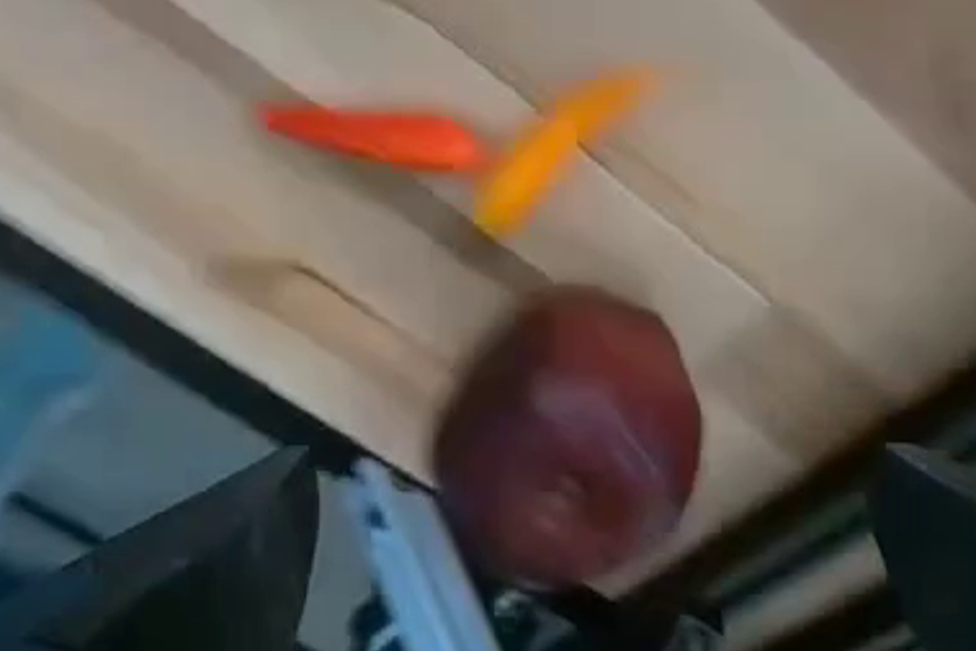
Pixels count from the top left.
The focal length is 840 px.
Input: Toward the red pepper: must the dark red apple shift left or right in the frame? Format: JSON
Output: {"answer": "left"}
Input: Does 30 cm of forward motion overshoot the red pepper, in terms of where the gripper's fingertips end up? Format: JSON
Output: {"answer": true}
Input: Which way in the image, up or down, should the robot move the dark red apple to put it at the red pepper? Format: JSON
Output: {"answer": "up"}
